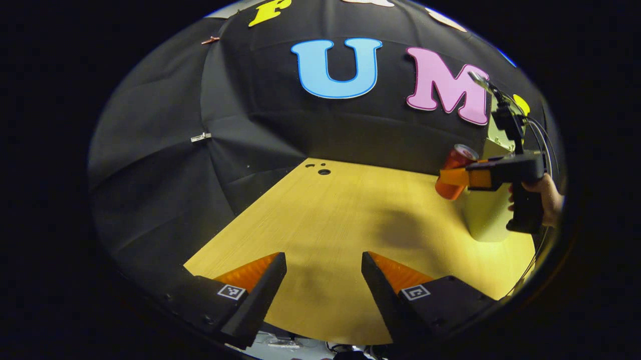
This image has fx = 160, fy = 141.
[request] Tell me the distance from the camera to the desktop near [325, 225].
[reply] approx. 39.8 cm
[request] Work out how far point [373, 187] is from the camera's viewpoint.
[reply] approx. 55.3 cm
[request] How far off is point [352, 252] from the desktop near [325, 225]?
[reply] approx. 11.0 cm
